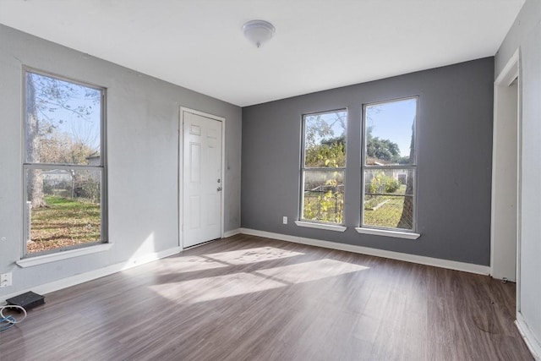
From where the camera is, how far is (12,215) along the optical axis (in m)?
2.34

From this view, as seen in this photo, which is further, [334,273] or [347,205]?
[347,205]

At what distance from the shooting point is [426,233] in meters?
3.34

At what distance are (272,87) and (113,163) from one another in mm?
2449

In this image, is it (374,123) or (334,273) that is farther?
(374,123)

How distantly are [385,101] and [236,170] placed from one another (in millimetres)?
2850

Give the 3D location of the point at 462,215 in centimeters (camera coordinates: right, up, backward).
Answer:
(233, -42, -311)

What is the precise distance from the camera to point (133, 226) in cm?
329

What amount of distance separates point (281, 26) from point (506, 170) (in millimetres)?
2830

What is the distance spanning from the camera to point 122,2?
2.04 m

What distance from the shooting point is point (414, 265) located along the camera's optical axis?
3.32 metres

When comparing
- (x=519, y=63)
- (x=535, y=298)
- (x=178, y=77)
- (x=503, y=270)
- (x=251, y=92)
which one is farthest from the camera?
(x=251, y=92)

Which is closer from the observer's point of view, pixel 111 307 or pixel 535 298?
pixel 535 298

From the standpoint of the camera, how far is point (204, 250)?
3.96 meters

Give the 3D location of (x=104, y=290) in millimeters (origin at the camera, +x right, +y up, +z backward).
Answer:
(-1680, -1112, -2600)

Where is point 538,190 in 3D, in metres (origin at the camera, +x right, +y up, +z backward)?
(1.77, -0.07, -1.70)

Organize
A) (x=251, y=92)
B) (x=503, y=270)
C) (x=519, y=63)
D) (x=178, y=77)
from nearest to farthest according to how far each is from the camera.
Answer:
(x=519, y=63) → (x=503, y=270) → (x=178, y=77) → (x=251, y=92)

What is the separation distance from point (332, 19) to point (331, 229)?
9.46 ft

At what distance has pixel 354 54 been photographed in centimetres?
288

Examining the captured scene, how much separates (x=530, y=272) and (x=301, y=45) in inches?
106

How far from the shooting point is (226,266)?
10.7 ft

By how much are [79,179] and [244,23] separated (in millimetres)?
2412

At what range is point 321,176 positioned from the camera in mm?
4270
